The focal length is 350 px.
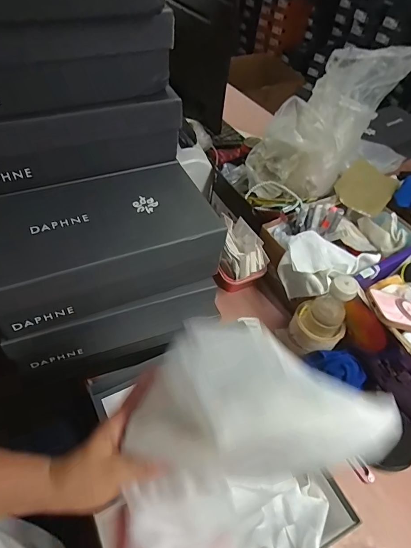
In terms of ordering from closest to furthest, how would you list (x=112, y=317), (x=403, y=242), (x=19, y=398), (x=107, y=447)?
(x=107, y=447), (x=112, y=317), (x=403, y=242), (x=19, y=398)

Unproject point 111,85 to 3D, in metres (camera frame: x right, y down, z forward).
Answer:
(-0.115, -0.230, 0.436)

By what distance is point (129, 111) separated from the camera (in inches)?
18.21

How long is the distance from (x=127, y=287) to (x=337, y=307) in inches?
14.19

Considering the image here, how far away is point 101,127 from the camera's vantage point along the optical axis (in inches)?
17.88

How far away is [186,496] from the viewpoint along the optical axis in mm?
309

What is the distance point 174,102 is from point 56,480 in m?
0.461

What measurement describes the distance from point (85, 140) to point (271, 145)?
0.485 meters

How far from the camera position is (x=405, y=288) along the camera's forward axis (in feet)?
2.158

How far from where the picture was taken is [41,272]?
38.2 centimetres

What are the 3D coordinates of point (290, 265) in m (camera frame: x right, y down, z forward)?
(0.158, -0.016, 0.668)

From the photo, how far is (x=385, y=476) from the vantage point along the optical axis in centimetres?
55.3

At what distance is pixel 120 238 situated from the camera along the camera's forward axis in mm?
435

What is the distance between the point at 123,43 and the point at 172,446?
1.401ft

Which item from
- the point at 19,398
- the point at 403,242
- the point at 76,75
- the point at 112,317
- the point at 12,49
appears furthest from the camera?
the point at 19,398

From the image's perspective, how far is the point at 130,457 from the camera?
0.300 metres

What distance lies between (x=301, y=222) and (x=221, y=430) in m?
0.542

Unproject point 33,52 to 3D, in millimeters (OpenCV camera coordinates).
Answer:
(-179, -230, 369)

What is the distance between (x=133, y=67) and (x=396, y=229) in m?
0.611

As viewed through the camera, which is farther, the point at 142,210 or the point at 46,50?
the point at 142,210

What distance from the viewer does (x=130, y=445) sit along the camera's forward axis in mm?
301

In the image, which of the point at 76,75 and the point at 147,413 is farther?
the point at 76,75

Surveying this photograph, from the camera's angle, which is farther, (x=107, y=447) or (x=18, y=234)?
(x=18, y=234)
